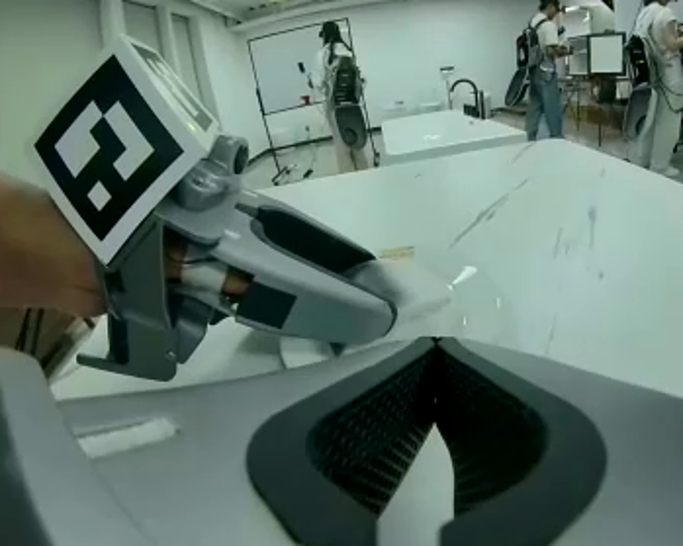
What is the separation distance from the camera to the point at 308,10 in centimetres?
389.0

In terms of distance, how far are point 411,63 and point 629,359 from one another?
5273mm

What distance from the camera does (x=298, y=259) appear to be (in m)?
0.15

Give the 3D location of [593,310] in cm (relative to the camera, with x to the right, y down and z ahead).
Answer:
(16.1, 3.5, 15.3)

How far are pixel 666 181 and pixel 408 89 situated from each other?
5024mm

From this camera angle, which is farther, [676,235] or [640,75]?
[640,75]

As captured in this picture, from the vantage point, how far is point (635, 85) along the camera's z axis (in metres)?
1.14

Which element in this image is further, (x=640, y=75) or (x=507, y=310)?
(x=640, y=75)

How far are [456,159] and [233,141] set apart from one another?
0.43 meters

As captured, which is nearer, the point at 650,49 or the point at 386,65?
the point at 650,49

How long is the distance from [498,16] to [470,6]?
1.711ft

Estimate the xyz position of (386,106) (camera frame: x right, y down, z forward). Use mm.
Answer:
(629, -2772, 4457)

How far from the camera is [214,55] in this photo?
4139 mm

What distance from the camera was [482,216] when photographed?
295mm

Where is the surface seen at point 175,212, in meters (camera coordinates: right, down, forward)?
(-0.074, -0.023, 0.130)

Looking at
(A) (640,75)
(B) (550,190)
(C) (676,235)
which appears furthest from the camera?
(A) (640,75)

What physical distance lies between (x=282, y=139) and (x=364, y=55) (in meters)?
2.06

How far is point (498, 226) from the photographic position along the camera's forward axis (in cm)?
27.0

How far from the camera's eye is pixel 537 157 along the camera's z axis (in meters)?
0.39

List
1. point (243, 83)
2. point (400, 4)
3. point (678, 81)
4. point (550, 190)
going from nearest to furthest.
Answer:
point (550, 190) < point (678, 81) < point (400, 4) < point (243, 83)

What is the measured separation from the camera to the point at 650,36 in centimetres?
81.0

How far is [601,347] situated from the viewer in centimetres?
13.4

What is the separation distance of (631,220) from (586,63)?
335.3 cm
